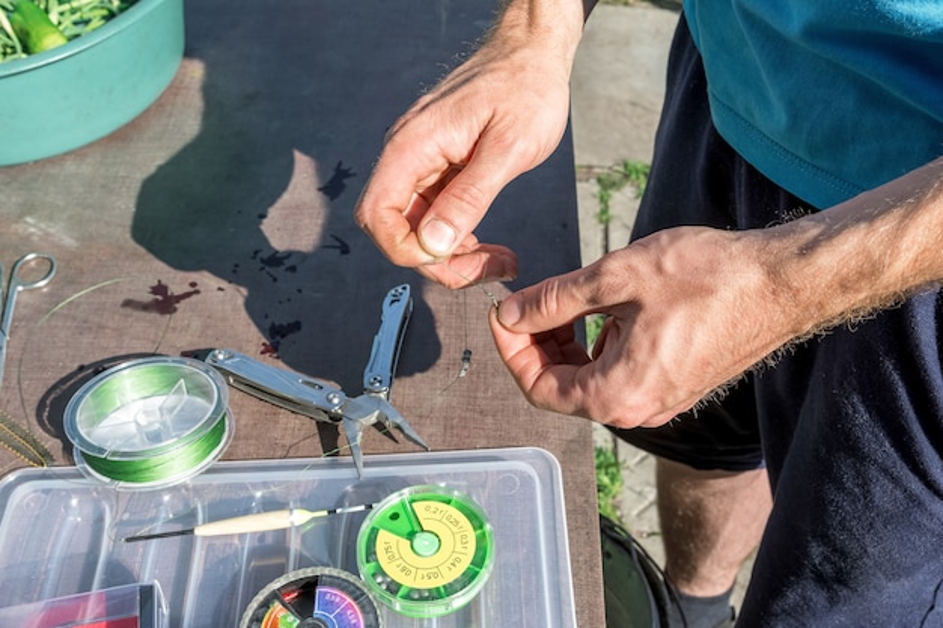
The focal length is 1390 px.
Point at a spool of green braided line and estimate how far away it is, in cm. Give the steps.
Position in the image: (149, 422)
Edge pixels: (70, 440), (226, 404)
Size in the image = sqrt((226 - 70)^2 + (440 - 404)^2) = 160 px
True size ≈ 7.9 cm
Distance = focal length * true size / size in the image = 1390 * 7.9 / 160 = 68.6 cm
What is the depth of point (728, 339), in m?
0.636
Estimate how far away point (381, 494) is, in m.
0.667
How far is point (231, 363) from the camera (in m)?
0.705
